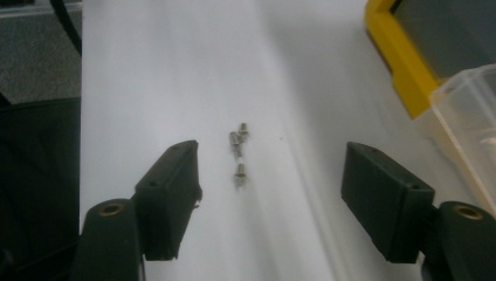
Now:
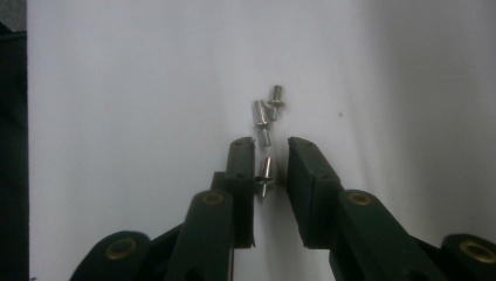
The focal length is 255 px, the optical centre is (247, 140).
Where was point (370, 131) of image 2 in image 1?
[299, 147]
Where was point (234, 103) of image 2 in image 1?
[217, 134]
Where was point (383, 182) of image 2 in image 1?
[310, 176]
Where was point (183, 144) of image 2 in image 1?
hidden
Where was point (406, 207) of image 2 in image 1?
[326, 190]
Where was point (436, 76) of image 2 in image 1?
[332, 116]
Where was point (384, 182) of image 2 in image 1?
[311, 176]
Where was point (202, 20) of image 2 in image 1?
[196, 88]
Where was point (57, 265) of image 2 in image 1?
hidden
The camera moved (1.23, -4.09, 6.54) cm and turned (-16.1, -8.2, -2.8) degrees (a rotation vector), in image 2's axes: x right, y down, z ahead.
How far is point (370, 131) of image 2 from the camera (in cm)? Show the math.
Same point in image 1: (299, 147)
Lens distortion: small
Without the rotation = (299, 147) rotated by (16.1, 8.2, 2.8) degrees = (342, 76)
Parallax in y = 76 - 131 = -55 px
Pixels from centre = 76 - 140 = -64 px
Depth = (focal length · move down - pixels from centre · move ahead) / parallax = (255 · (-4.09) - (-64) · 6.54) / (-55) = (-1042.95 - (-418.56)) / (-55) = -624.39 / (-55) = 11.4 cm
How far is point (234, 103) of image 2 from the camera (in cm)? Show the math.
Same point in image 1: (217, 134)
Lens distortion: small
Without the rotation = (217, 134) rotated by (16.1, 8.2, 2.8) degrees = (255, 59)
Parallax in y = 59 - 103 = -44 px
Pixels from centre = 59 - 140 = -81 px
Depth = (focal length · move down - pixels from centre · move ahead) / parallax = (255 · (-4.09) - (-81) · 6.54) / (-44) = (-1042.95 - (-529.74)) / (-44) = -513.21 / (-44) = 11.7 cm
